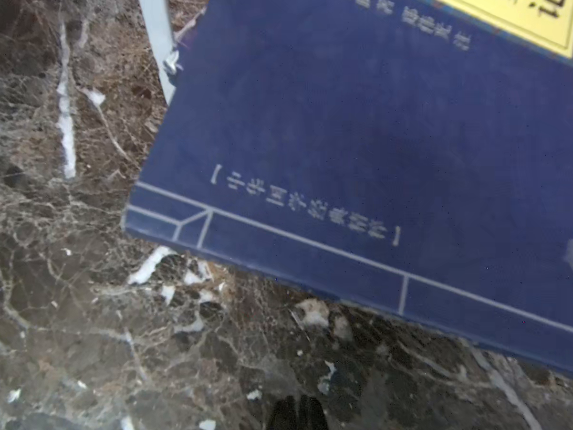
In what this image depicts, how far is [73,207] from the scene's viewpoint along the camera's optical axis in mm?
144

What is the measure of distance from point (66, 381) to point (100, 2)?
182mm

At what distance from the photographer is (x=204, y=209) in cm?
7.5

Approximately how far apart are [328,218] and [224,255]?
0.026 m

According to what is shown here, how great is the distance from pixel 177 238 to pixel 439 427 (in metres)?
0.136

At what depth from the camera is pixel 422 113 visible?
9.2cm

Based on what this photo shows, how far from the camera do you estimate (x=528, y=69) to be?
3.99 inches

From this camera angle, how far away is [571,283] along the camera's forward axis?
83 mm

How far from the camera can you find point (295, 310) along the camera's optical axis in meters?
0.142

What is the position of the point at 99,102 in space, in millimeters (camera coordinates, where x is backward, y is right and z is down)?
(-164, -93, -52)

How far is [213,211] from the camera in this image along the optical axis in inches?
2.98

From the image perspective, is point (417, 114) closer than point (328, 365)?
Yes

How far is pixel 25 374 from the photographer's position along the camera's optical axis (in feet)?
0.394

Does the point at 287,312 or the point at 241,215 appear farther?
the point at 287,312

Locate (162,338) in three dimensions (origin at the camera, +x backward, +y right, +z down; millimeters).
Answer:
(-131, -51, 48)

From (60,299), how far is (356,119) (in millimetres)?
131

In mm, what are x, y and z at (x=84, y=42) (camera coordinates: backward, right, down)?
(-175, -105, -84)

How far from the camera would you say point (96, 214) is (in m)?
0.145

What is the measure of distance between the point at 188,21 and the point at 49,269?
5.62 inches

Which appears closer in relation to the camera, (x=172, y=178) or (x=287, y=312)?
(x=172, y=178)

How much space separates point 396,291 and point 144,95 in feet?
0.509
